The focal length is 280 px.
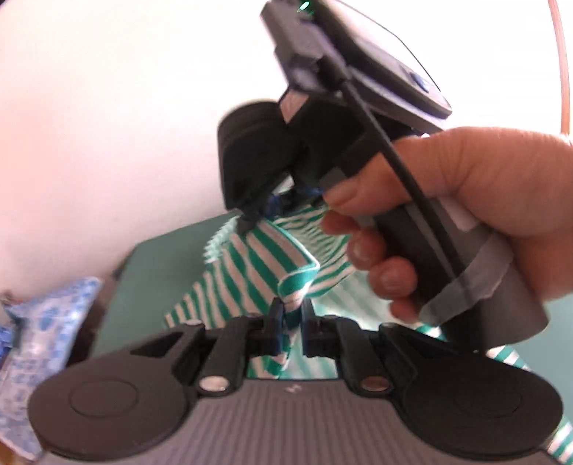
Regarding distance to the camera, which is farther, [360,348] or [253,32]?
[253,32]

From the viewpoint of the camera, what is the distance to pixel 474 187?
0.08 metres

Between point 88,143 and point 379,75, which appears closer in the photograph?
point 379,75

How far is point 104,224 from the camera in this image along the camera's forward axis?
581 millimetres

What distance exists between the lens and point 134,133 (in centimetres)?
51.0

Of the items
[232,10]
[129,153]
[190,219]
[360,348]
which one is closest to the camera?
[360,348]

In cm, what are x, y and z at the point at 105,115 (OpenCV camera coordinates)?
(-40.1, -25.8, 47.1)

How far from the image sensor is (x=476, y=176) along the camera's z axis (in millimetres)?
79

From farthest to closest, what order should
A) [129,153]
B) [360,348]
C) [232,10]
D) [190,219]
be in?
[190,219], [129,153], [232,10], [360,348]

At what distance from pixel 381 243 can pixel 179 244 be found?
1.566 ft

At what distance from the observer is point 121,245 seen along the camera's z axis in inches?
24.31

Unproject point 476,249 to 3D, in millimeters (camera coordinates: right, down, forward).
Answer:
(70, 6, 84)

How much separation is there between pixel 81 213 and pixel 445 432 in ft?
2.48

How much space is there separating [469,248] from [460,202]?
0.71 inches

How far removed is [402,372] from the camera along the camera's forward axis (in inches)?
2.66

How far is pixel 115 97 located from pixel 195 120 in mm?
200

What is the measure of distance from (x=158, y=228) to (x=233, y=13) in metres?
0.53

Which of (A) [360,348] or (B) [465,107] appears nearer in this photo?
(A) [360,348]

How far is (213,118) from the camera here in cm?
54.0

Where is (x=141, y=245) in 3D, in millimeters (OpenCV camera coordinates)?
(-330, 28, 563)

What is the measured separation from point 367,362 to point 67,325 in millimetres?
595

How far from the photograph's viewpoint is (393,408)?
0.05 m

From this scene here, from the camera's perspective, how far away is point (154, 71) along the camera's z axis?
0.46 meters
